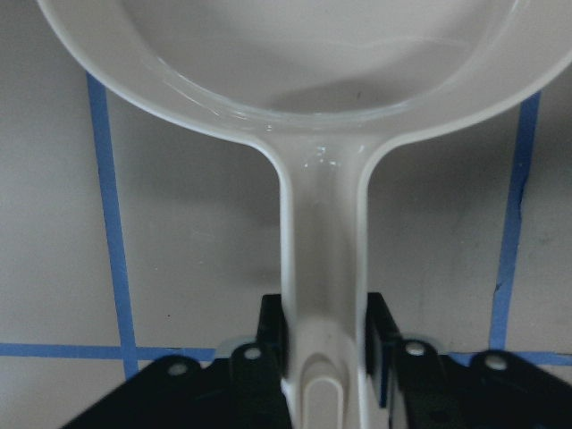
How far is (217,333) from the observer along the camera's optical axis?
270 mm

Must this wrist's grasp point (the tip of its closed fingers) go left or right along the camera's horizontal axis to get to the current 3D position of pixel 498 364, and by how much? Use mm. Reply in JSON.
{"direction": "right", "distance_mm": 38}

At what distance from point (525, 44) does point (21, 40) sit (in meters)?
0.252

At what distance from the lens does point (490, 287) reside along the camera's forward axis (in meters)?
0.256

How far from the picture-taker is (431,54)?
0.198m

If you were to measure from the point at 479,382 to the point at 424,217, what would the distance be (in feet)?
0.502

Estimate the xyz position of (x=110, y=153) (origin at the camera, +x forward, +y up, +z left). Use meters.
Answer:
(0.242, 0.035, 0.106)

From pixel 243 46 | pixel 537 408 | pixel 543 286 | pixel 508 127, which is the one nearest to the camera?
pixel 537 408

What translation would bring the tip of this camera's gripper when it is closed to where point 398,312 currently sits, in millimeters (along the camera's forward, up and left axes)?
(103, -23, -54)

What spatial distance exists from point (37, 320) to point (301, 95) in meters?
0.225

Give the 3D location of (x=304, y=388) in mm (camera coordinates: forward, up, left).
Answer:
(145, -61, -4)

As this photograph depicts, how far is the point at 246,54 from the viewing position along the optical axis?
20.0 centimetres

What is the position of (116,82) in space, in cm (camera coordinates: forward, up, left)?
(14.6, 4.6, 6.2)

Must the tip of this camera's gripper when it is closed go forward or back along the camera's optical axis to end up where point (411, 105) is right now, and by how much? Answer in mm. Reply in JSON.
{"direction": "forward", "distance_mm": 41}

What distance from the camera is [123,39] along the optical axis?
0.181m

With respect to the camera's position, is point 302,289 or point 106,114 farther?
point 106,114

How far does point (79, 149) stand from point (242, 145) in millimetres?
95

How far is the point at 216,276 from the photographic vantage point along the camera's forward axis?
26.0 cm

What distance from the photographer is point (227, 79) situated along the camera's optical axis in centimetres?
20.1

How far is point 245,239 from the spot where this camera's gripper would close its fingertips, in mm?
105

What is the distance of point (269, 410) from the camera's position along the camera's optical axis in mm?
80

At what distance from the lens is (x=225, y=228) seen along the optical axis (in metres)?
0.252

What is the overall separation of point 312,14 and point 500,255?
17.4 centimetres

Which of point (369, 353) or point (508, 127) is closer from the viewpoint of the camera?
point (369, 353)

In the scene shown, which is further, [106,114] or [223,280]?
[223,280]

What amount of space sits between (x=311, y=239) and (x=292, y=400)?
0.183 feet

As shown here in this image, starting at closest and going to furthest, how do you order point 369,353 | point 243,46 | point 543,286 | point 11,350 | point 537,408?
point 537,408 < point 369,353 < point 243,46 < point 543,286 < point 11,350
